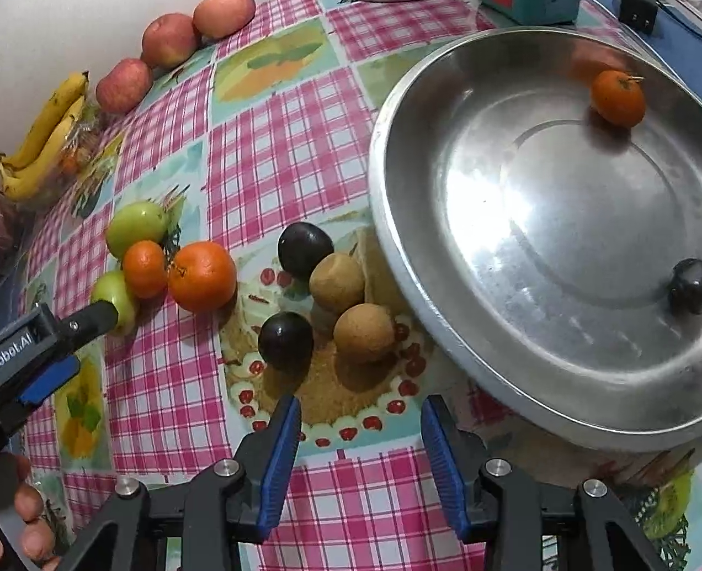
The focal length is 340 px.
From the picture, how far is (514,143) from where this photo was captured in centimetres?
16.0

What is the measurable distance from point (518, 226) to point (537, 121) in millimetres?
75

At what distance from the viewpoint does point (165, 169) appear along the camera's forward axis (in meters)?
0.247

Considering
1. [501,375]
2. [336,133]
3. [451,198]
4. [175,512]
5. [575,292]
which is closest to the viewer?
[175,512]

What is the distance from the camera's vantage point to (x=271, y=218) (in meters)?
0.192

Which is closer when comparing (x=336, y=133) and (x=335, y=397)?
(x=335, y=397)

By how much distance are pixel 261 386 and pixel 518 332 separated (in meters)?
0.127

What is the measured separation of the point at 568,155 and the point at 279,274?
0.570ft

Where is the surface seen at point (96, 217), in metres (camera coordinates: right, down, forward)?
(-0.259, -0.076, 0.271)

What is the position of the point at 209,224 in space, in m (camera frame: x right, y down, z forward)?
(-0.093, -0.042, 0.208)

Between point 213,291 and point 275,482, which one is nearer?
point 275,482

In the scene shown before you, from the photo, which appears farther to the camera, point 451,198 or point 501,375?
point 451,198

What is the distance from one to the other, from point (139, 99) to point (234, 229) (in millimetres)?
315

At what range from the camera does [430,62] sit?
0.153 metres

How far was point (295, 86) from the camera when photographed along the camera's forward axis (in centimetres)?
22.6

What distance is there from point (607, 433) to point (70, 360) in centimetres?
30.5

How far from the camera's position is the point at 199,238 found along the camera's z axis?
0.683ft

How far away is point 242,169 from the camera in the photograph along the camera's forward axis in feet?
0.697

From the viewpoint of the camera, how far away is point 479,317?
0.134 metres

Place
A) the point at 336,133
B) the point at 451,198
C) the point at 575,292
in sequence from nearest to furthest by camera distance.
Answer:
1. the point at 575,292
2. the point at 451,198
3. the point at 336,133

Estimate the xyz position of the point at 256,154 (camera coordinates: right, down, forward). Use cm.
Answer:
(-6.4, -9.0, 21.3)

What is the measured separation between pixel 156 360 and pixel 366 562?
0.174m

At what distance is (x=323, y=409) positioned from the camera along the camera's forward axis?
151 mm
